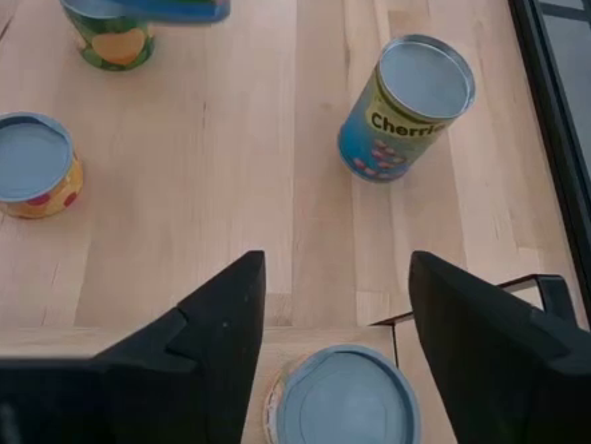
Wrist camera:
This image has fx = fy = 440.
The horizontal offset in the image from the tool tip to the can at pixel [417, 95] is 0.07 metres to the right.
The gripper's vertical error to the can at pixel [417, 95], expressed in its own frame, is 0.02 metres up.
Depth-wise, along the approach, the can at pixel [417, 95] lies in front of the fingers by 0.19 metres.
